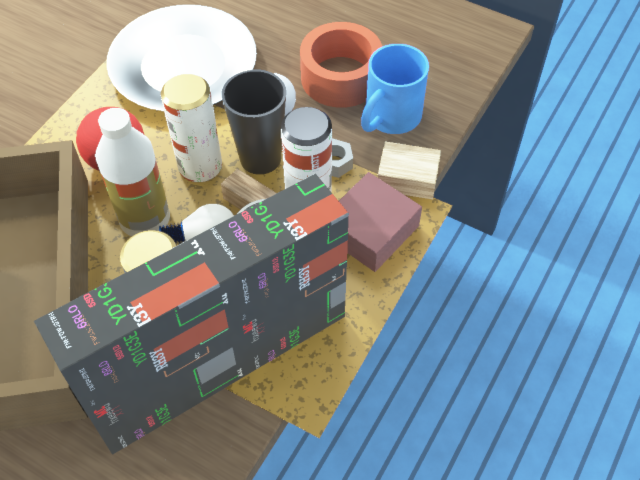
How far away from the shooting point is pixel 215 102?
104.2 centimetres

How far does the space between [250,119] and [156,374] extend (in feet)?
0.997

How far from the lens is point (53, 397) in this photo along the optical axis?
0.785 metres

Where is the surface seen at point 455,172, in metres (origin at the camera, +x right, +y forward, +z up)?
(0.257, 1.596, 0.128)

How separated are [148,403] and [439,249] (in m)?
0.984

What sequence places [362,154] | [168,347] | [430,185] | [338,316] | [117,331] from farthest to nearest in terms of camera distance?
[362,154] > [430,185] > [338,316] > [168,347] > [117,331]

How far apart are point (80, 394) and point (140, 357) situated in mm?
57

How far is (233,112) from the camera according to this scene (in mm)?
907

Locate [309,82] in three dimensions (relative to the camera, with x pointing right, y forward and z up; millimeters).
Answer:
(-13, 1053, 197)

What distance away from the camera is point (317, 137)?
860 millimetres

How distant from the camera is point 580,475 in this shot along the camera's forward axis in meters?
1.418

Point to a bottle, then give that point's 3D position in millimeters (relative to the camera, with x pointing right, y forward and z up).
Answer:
(131,174), at (-193, 860, 67)

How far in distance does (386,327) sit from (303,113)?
2.528ft

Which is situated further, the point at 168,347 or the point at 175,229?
the point at 175,229

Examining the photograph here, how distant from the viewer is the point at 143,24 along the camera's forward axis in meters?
1.125

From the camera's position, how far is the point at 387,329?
5.160 feet

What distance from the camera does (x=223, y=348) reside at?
30.94 inches

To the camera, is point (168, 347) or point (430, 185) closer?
point (168, 347)

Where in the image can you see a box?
[203, 312]
